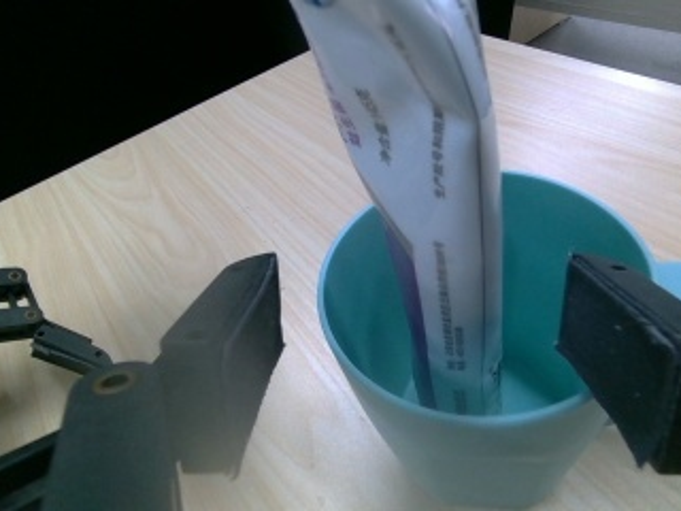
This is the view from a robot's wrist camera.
Operator: nearer the camera? the surface at (x=433, y=45) or the surface at (x=32, y=258)
Answer in a sentence.
Robot: Of the surface at (x=32, y=258) and the surface at (x=433, y=45), the one nearer the lens is the surface at (x=433, y=45).
Operator: Which one's nearer, the surface at (x=392, y=277) or the toothpaste tube located at (x=430, y=201)? Answer in a sentence.
Robot: Comparing the surface at (x=392, y=277) with the toothpaste tube located at (x=430, y=201), the nearer to the camera is the toothpaste tube located at (x=430, y=201).
Operator: Depth check: which is nearer the camera, the surface at (x=426, y=271) or the surface at (x=211, y=156)? Answer in a sentence.
Robot: Comparing how far the surface at (x=426, y=271) and the surface at (x=211, y=156) are from the camera, the nearer is the surface at (x=426, y=271).
Operator: the depth at the surface at (x=667, y=279) (millimetres)? Answer in a sentence.
Robot: Measured from the camera, the surface at (x=667, y=279) is 115 millimetres away.
Operator: Determine the distance from the toothpaste tube located at (x=430, y=201) to the surface at (x=426, y=271). [millimetres] Answer in a sentence.
Robot: The surface at (x=426, y=271) lies at a distance from the toothpaste tube located at (x=430, y=201) of about 18 millimetres.
Operator: Next, the distance between the surface at (x=32, y=258) and the surface at (x=486, y=294). [millimetres] Answer in a sentence.
Robot: Taking depth into account, the surface at (x=32, y=258) and the surface at (x=486, y=294) are 361 millimetres apart.
Operator: What's the camera depth reading for the surface at (x=486, y=294) (millimetres)? Answer in a sentence.
Robot: From the lens, the surface at (x=486, y=294) is about 95 millimetres away.
Operator: Can you measure the surface at (x=667, y=279) to the surface at (x=211, y=156) (millimetres)? Answer in a sentence.
Robot: Between the surface at (x=667, y=279) and the surface at (x=211, y=156), the distance is 355 millimetres.
